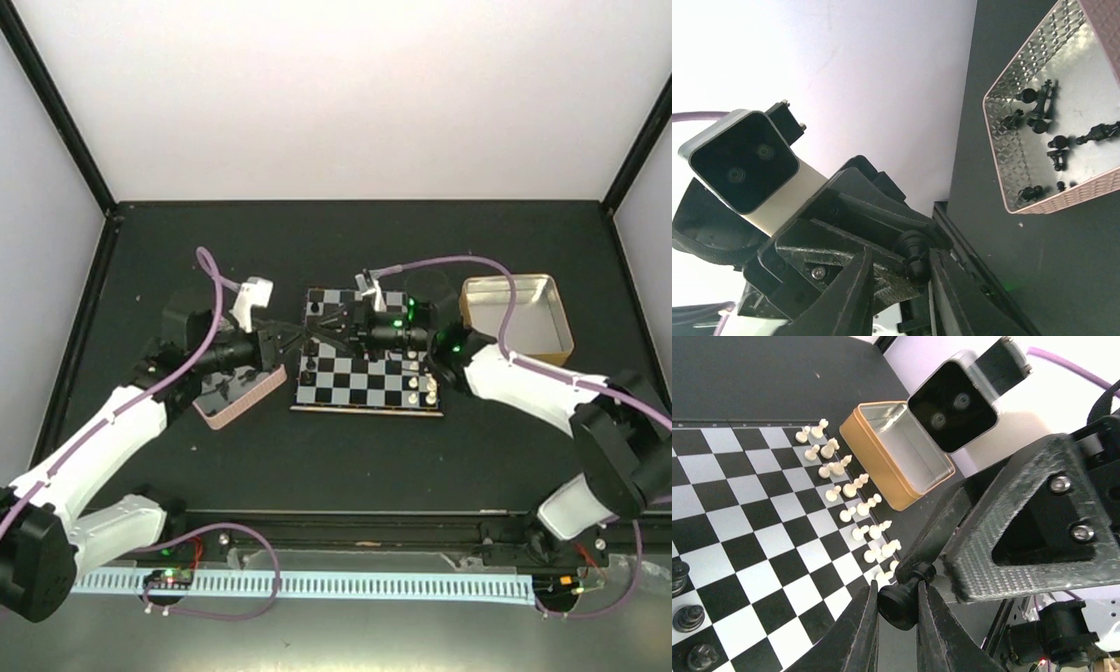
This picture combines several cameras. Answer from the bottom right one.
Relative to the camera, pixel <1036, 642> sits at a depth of 18 inches.
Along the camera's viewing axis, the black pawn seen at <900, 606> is 3 inches out.
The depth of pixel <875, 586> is 3 inches.
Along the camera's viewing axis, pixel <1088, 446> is 5 inches out.
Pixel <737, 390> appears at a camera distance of 14 inches.
